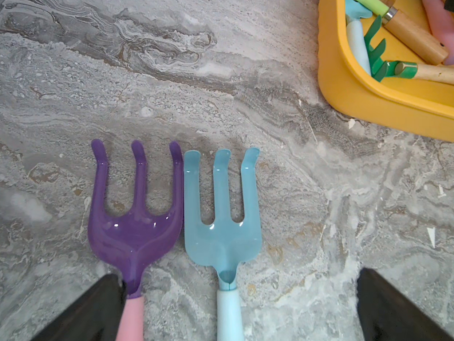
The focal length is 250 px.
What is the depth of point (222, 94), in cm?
24.9
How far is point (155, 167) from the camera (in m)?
0.214
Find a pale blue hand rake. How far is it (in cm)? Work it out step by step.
Position in the image: (221, 244)
Opposite edges: (187, 253), (259, 251)
Size in the image = √((259 − 187)² + (253 − 251)²) = 72 px
True size ≈ 5.8 cm
Depth = focal length × true size ÷ size in the image = 250 × 5.8 ÷ 72 = 20.1 cm
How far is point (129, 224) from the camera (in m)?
0.189
